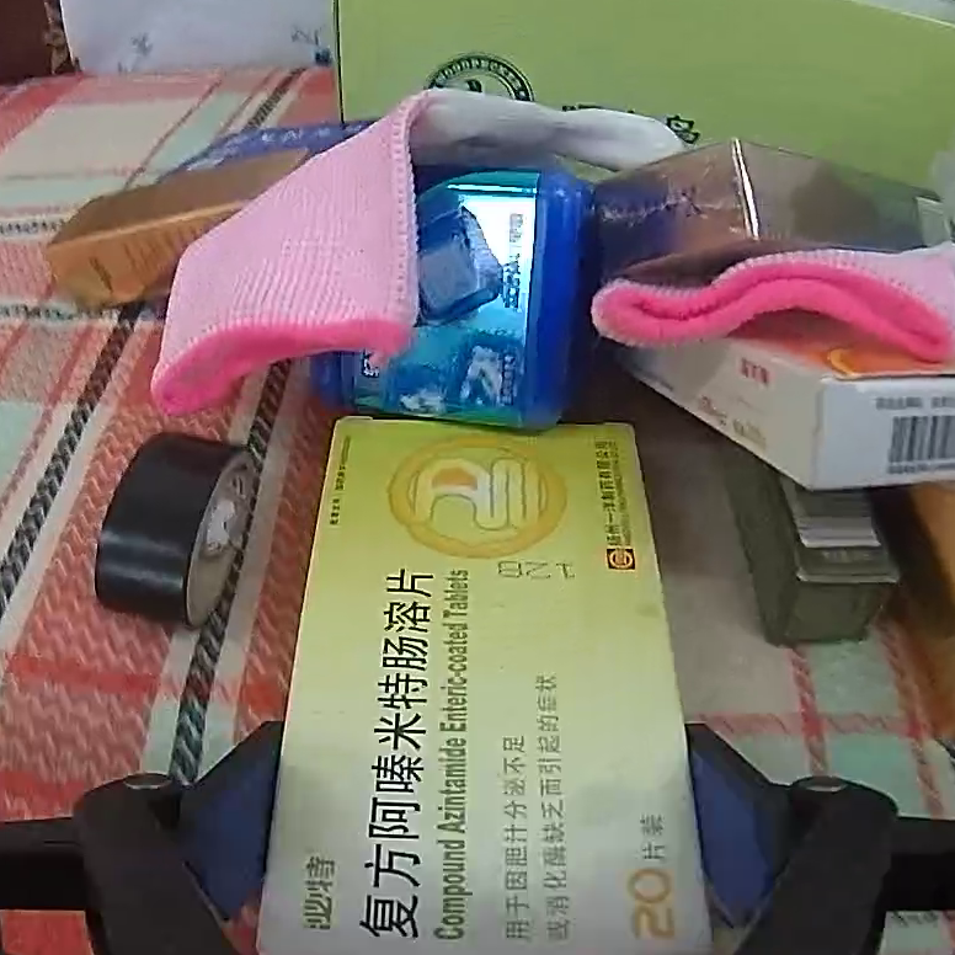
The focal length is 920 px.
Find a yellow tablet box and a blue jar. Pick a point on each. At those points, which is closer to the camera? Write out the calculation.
Yellow tablet box: pixel (486, 673), depth ≈ 14.3 cm
Blue jar: pixel (486, 302), depth ≈ 17.4 cm
Comparison: 14.3 < 17.4
Closer to the camera: yellow tablet box
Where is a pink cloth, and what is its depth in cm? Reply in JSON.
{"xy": [289, 277], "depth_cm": 16.0}
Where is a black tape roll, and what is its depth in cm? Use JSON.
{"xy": [172, 542], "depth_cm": 16.3}
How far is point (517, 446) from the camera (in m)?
0.186
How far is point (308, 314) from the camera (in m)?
0.154
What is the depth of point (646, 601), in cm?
15.4
